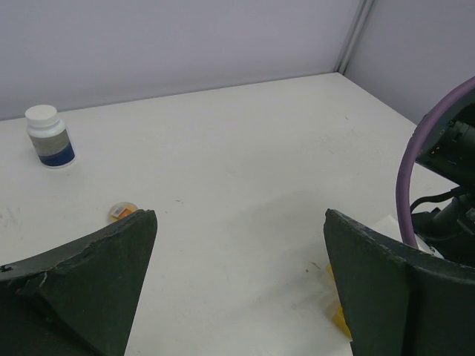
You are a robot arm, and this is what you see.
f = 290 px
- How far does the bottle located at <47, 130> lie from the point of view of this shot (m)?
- 0.406 metres
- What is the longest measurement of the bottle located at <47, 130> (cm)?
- 9.4 centimetres
